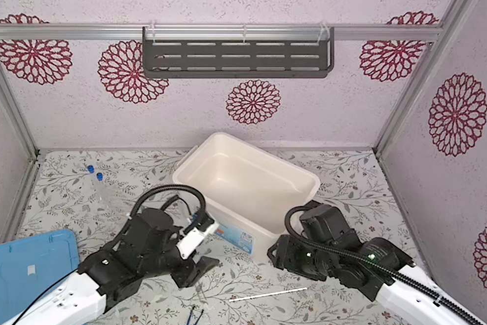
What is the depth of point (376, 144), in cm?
126.4
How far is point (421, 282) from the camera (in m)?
0.497
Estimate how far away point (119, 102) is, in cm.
113.8
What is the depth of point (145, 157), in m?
1.231
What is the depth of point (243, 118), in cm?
120.5
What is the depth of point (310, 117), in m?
1.195
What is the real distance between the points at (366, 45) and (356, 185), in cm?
41.3
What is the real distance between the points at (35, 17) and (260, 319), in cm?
93.9
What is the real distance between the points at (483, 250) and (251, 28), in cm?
76.5
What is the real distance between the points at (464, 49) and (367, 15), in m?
0.252
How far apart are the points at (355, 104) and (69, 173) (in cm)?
93.3
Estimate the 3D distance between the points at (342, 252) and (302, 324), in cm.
37.4
